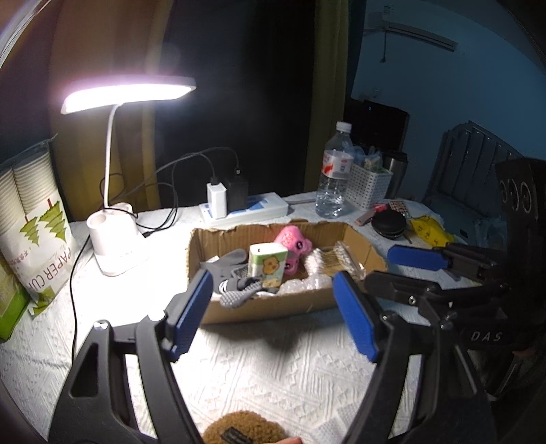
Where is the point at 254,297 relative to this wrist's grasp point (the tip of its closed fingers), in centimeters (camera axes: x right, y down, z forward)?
(-1.7, 4.3, 7.4)

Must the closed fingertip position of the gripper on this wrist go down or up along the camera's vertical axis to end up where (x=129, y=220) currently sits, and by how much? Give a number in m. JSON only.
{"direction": "up", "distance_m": 0.037}

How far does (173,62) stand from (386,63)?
81.70 inches

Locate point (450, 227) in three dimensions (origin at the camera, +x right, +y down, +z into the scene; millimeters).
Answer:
(1360, 52, 1152)

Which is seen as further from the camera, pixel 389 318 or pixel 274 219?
pixel 274 219

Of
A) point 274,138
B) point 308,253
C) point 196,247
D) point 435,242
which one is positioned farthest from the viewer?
point 274,138

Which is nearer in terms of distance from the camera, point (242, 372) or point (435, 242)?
point (242, 372)

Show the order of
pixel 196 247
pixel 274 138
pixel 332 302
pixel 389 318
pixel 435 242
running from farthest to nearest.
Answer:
1. pixel 274 138
2. pixel 435 242
3. pixel 196 247
4. pixel 332 302
5. pixel 389 318

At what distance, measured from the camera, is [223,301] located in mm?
185

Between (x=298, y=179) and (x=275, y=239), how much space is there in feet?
2.827

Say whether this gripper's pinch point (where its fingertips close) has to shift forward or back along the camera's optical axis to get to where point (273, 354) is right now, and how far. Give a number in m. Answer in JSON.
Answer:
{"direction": "forward", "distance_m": 0.082}

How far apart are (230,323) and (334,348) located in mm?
138

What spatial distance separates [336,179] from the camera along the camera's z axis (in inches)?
17.05

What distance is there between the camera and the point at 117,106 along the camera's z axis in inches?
6.52

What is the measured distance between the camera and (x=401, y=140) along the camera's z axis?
1.499m

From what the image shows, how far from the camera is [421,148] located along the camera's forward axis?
63.37 inches

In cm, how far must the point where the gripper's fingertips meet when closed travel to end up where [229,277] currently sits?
15.6

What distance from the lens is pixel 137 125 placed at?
1.270ft

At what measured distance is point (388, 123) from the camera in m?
1.506

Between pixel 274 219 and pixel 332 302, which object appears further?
pixel 274 219

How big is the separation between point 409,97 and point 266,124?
5.645 ft

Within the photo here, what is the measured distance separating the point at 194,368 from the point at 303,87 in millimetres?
1123

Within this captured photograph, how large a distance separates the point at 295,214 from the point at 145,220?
13.39 inches

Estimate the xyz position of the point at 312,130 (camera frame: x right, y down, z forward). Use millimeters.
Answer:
(206, -454, 974)

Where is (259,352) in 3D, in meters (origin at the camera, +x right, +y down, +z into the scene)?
(-0.014, 0.155, 0.213)

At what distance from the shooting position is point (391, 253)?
0.564ft

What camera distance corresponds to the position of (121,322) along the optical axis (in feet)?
0.659
